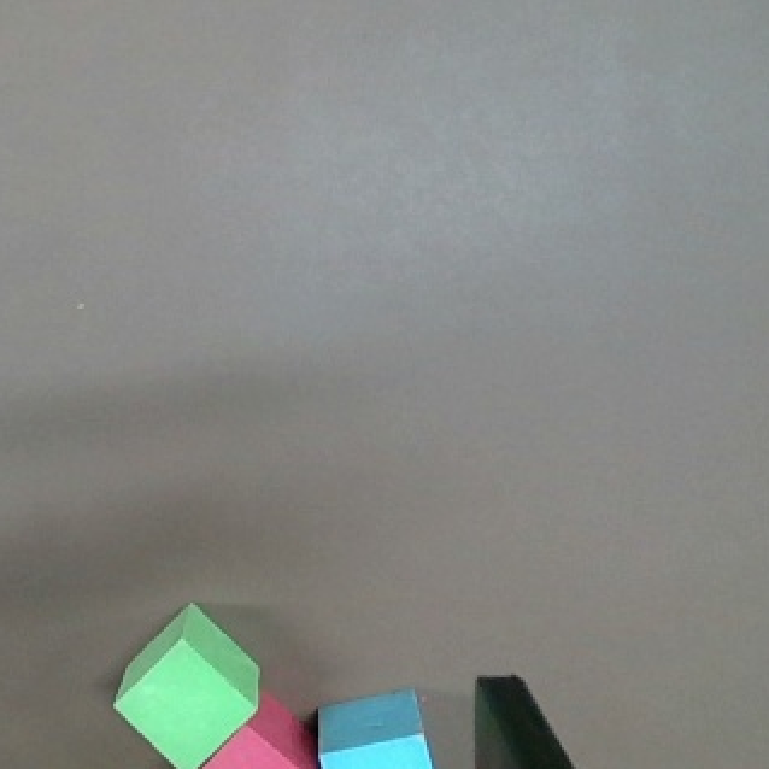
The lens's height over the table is fifty-six centimetres.
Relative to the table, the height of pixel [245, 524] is zero centimetres.
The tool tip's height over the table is forty-one centimetres.
